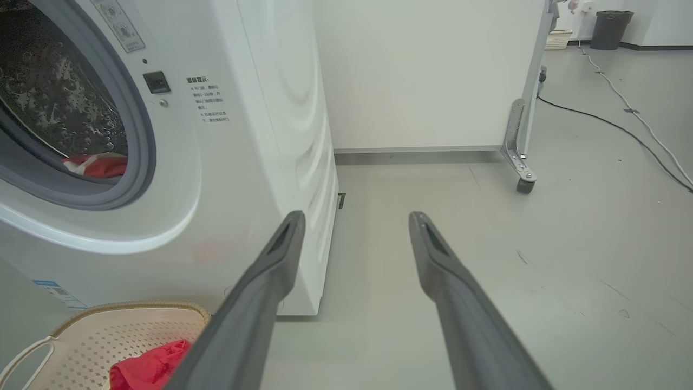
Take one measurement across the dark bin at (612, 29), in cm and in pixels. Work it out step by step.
Real span ≈ 22.1 cm
Opposite edges: (595, 26), (624, 32)
Apparent span = √((624 − 595)² + (32 − 26)²) = 30 px
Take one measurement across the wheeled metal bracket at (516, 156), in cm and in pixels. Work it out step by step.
Real span ≈ 24.8 cm
Opposite edges: (510, 110), (522, 192)
Apparent span = √((522 − 510)² + (192 − 110)²) = 83 px
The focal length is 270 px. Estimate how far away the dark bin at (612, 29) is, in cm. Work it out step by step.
Depth = focal length × real span ÷ apparent span = 270 × 22.1 ÷ 30 = 198.9 cm
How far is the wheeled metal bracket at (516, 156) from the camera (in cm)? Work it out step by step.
Depth = focal length × real span ÷ apparent span = 270 × 24.8 ÷ 83 = 80.7 cm
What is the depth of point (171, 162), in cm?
32.3
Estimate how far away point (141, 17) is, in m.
0.215
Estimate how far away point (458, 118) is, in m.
0.821
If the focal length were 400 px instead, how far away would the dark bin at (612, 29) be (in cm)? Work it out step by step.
Depth = focal length × real span ÷ apparent span = 400 × 22.1 ÷ 30 = 294.7 cm
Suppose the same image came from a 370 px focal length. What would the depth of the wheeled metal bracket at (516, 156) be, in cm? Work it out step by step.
Depth = focal length × real span ÷ apparent span = 370 × 24.8 ÷ 83 = 110.6 cm
